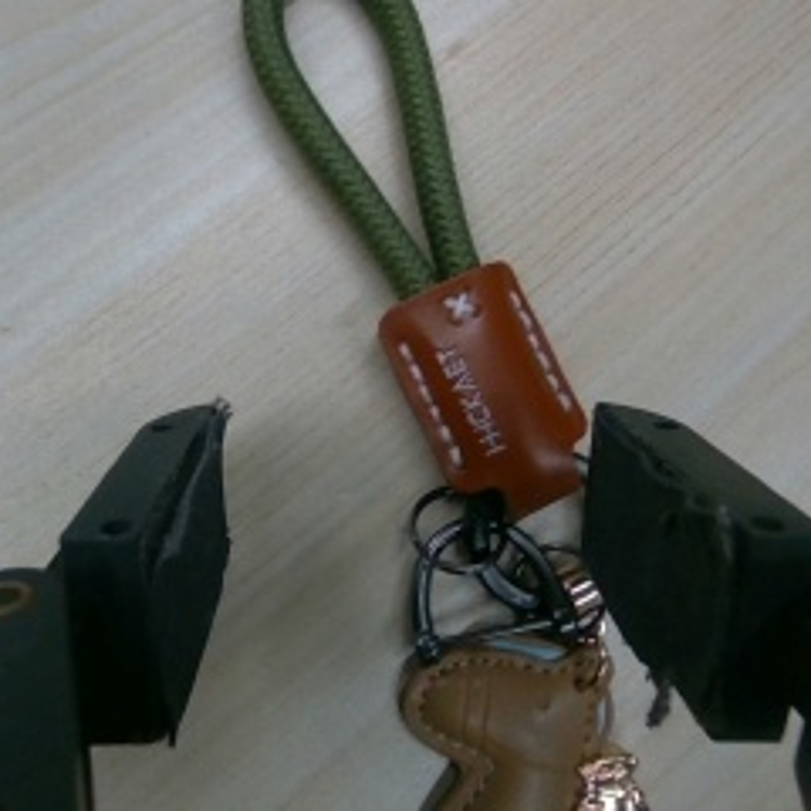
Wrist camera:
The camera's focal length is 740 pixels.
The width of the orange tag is 0.023 m.
